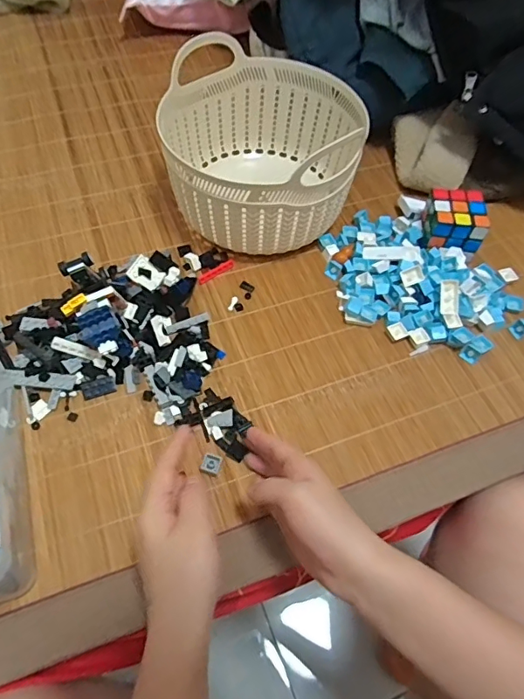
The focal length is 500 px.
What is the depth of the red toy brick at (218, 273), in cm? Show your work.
Endpoints: (198, 280), (234, 262)
Actual size ~ 4.7 cm
Size in pixels = sqrt((234 - 198)**2 + (280 - 262)**2) = 40 px
Distance = focal length * actual size / size in pixels = 500 * 4.7 / 40 = 58.8 cm
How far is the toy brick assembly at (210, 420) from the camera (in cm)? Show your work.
Endpoints: (179, 407), (248, 449)
Actual size ~ 7.7 cm
Size in pixels = sqrt((248 - 179)**2 + (449 - 407)**2) = 81 px
Distance = focal length * actual size / size in pixels = 500 * 7.7 / 81 = 47.5 cm
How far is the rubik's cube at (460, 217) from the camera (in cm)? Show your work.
Endpoints: (422, 221), (489, 221)
Actual size ~ 7.9 cm
Size in pixels = 489 - 422 = 67 px
Distance = focal length * actual size / size in pixels = 500 * 7.9 / 67 = 59.0 cm
